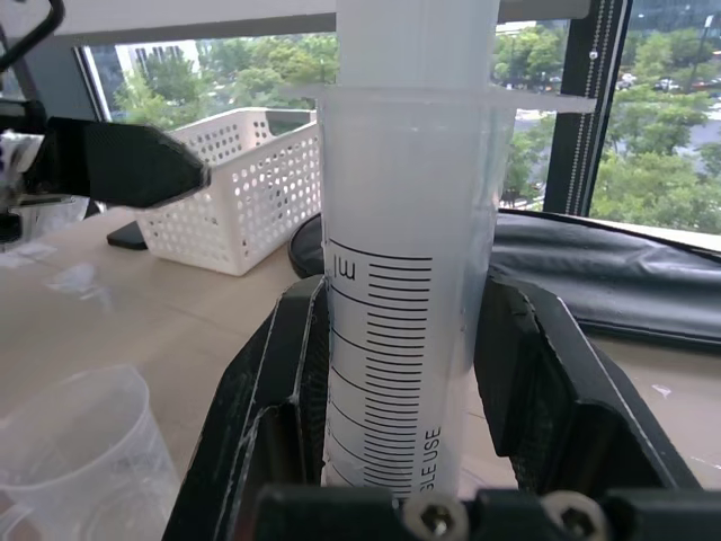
### Can you tell me which is farther away, the spot at 426,413 or the spot at 144,230?
the spot at 144,230

### Estimate depth: the spot at 454,315.
about 8.6 cm

### From the spot at 545,349, how far is the spot at 256,115?
about 64.6 cm

### Please tell me the depth of the spot at 545,349 as seen from the camera.
about 6.6 cm

### Camera-to-spot at 335,144 range?
about 8.1 cm

### Does the spot at 448,301 appear deeper in the image than the spot at 256,115? Return a boolean.
false

### Kindly provide the distance between the spot at 454,315 and the spot at 144,230.
about 51.0 cm

